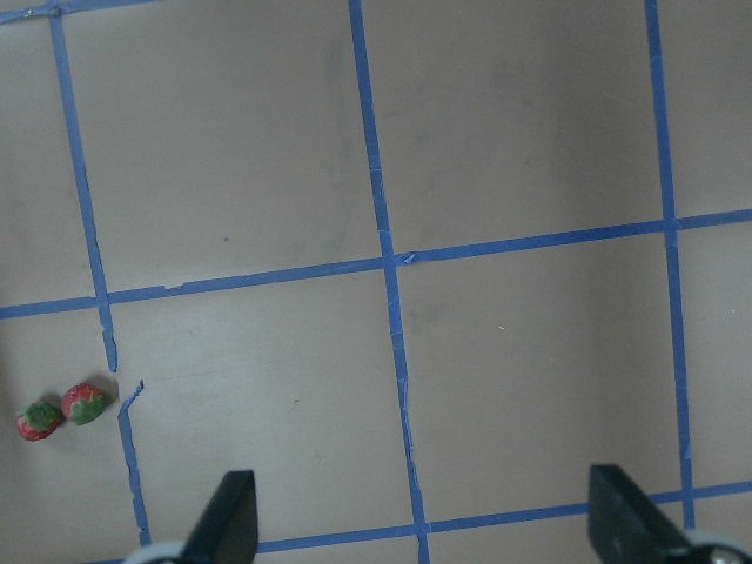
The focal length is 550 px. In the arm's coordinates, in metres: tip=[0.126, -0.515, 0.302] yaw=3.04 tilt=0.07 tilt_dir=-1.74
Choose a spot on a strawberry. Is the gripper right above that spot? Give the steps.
Strawberry: pixel (40, 417)
Spot straight below the gripper: (394, 338)
Error right in the image ≈ -0.291 m
Error up in the image ≈ -0.055 m
Image right, in the arm's axes = (cos(yaw), sin(yaw)) = (cos(3.04), sin(3.04)) = (-0.995, 0.101)
Image up, in the arm's axes = (-sin(yaw), cos(yaw)) = (-0.101, -0.995)
Move = error right * image right + error up * image up = -0.291 * (-0.995, 0.101) + (-0.055) * (-0.101, -0.995) = (0.295, 0.025) m
Goal = tip + move = (0.126, -0.515) + (0.295, 0.025) = (0.421, -0.490) m
Length of the move = sqrt(0.295^2 + 0.025^2) = 0.296 m
Lined up (within 0.02 m)? 0.296 >= 0.02, so no
